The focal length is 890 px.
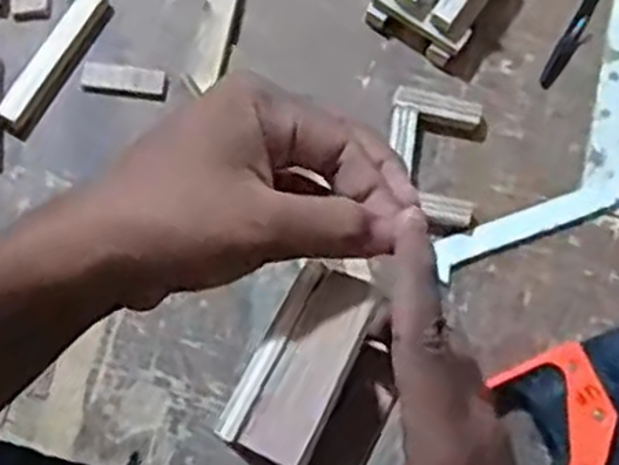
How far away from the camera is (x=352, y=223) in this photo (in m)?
0.32

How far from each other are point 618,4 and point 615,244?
205 millimetres

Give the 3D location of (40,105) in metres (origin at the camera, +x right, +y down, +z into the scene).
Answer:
(-0.213, -0.101, 0.693)

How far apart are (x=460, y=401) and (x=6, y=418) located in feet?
1.40

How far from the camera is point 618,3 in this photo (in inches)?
29.87

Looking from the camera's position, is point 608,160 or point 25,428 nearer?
point 25,428

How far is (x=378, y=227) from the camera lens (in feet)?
1.09

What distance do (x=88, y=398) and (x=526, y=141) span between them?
39.6 cm

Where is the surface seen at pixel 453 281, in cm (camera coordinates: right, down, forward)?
(11.0, 3.7, 69.6)

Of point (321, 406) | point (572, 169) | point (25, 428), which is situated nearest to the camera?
point (321, 406)

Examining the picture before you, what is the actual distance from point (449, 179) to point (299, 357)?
415mm

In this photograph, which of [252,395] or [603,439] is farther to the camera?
[603,439]

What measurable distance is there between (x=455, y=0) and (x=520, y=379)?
0.29 meters

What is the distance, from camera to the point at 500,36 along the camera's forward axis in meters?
0.74

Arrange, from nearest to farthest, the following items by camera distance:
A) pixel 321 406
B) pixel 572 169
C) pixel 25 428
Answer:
1. pixel 321 406
2. pixel 25 428
3. pixel 572 169

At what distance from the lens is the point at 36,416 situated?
65.4 cm

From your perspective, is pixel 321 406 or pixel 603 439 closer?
pixel 321 406

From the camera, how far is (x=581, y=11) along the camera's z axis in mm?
755

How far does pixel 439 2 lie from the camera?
0.70 m

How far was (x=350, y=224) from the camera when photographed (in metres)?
0.32

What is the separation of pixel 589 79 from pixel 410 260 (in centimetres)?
46.8

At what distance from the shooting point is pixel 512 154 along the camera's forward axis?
722 millimetres

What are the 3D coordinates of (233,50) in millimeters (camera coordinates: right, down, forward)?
(-62, -148, 721)
